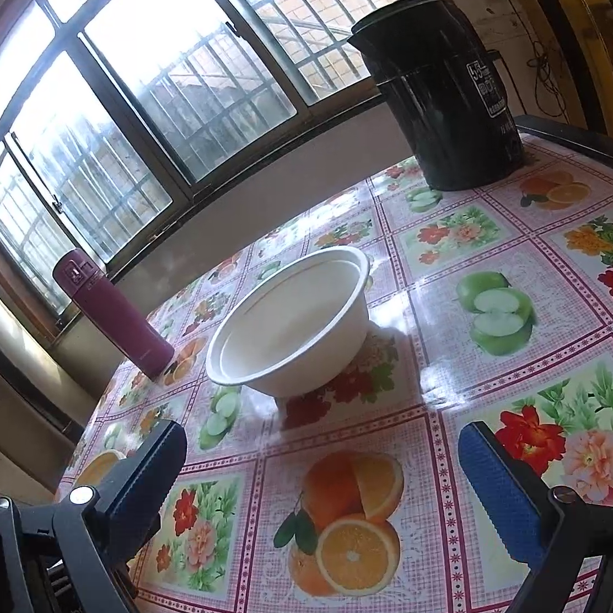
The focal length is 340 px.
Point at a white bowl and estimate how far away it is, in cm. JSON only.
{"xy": [290, 321], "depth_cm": 31.6}
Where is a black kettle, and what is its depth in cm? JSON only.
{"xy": [444, 89], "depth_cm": 29.0}
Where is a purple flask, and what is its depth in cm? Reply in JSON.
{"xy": [113, 310], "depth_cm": 42.4}
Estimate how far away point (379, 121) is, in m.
1.02
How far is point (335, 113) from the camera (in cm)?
109.7
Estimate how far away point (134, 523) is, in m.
0.07
